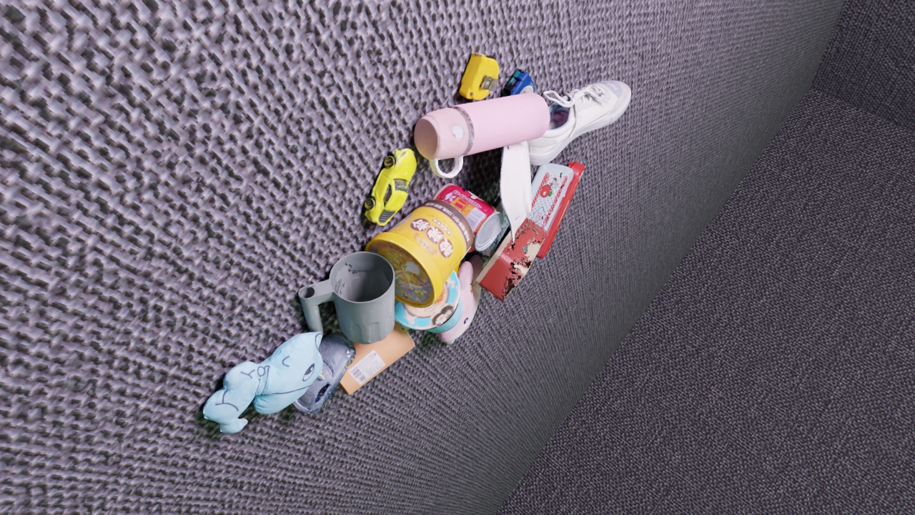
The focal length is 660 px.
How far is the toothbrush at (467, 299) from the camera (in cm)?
124.2
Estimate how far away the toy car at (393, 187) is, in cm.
83.1
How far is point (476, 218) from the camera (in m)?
0.926
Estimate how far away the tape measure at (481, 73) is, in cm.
85.5
